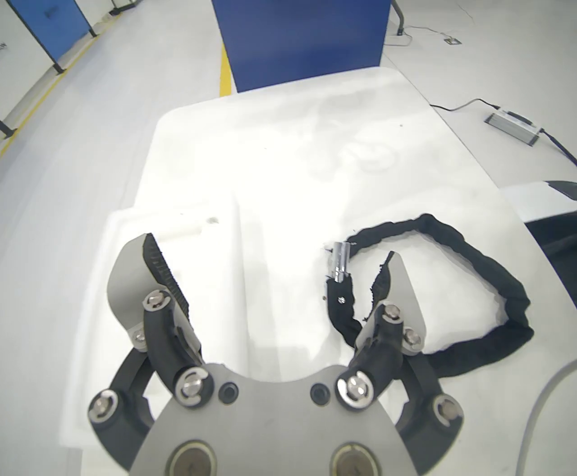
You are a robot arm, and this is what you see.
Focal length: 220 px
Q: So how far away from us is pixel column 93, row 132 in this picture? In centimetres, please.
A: 172.8
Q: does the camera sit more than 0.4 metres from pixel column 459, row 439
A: No
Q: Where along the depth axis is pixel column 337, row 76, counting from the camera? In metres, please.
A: 0.504
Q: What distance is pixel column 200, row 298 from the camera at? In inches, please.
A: 9.9
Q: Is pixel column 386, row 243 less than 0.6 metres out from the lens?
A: Yes
